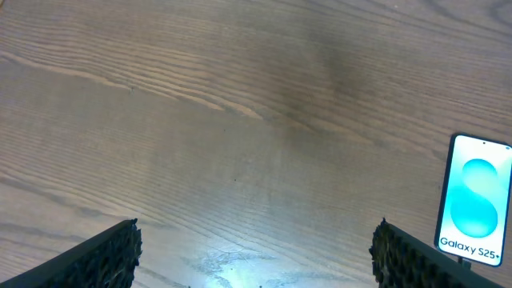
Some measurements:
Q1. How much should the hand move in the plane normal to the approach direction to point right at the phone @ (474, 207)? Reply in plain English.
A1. You'd move 278 mm right and 146 mm down.

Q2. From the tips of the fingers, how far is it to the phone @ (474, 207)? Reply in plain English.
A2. That's about 368 mm.

